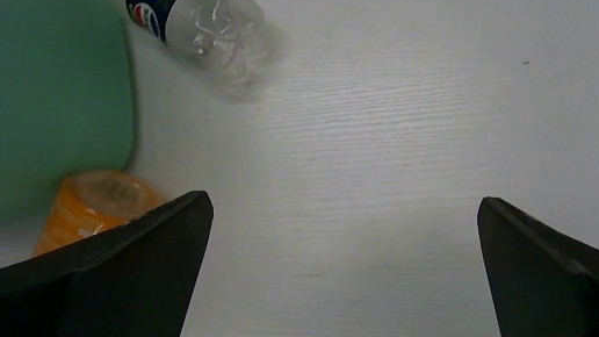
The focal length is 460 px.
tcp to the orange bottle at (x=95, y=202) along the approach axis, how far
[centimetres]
Around 7.2 centimetres.
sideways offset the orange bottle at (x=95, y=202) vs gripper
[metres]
Left by 0.159 metres.
